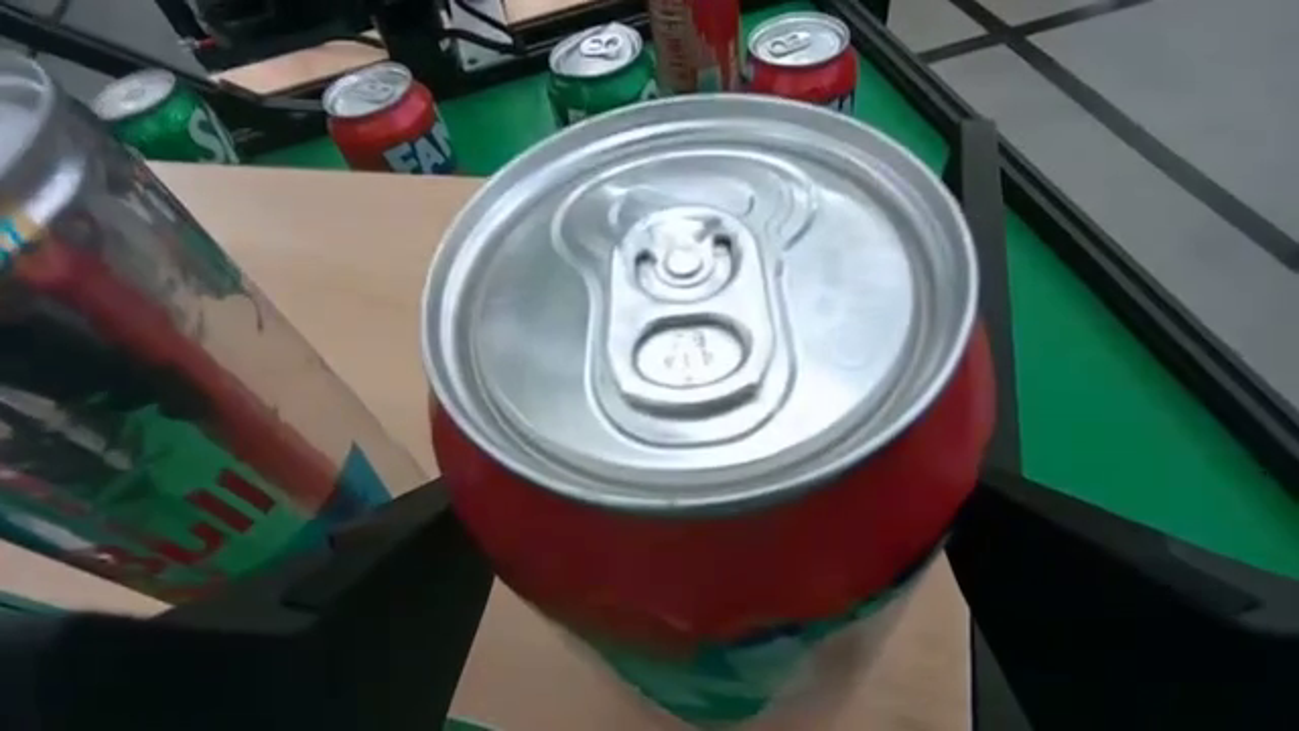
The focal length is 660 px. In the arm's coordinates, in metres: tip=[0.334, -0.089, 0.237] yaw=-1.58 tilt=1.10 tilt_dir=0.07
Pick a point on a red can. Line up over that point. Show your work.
Red can: pixel (711, 358)
Where the gripper would land: (715, 480)
Offset right in the image ≈ 0.003 m
Offset up in the image ≈ -0.018 m, after correcting for the viewing angle (in raw pixels, the point is above the landing spot)
Image right, in the arm's axes = (cos(yaw), sin(yaw)) = (cos(-1.58), sin(-1.58)) = (-0.009, -1.000)
Image up, in the arm's axes = (-sin(yaw), cos(yaw)) = (1.000, -0.009)
Move = offset right · image right + offset up · image up = 0.003 · (-0.009, -1.000) + (-0.018) · (1.000, -0.009) = (-0.018, -0.003) m
New position = tip + move = (0.334, -0.089) + (-0.018, -0.003) = (0.316, -0.092) m
Length of the move = √((-0.018)² + (-0.003)²) = 0.018 m
Lined up already (within 0.02 m)? 0.018 < 0.02, so yes
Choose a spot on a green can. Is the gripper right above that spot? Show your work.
Green can: pixel (601, 63)
Where the gripper would land: (715, 480)
Offset right in the image ≈ -0.048 m
Offset up in the image ≈ 0.310 m
Image right, in the arm's axes = (cos(yaw), sin(yaw)) = (cos(-1.58), sin(-1.58)) = (-0.009, -1.000)
Image up, in the arm's axes = (-sin(yaw), cos(yaw)) = (1.000, -0.009)
Move = offset right · image right + offset up · image up = -0.048 · (-0.009, -1.000) + 0.310 · (1.000, -0.009) = (0.310, 0.045) m
New position = tip + move = (0.334, -0.089) + (0.310, 0.045) = (0.644, -0.044) m
Length of the move = √(0.310² + 0.045²) = 0.313 m
Lined up (within 0.02 m)? 0.313 ≥ 0.02, so no
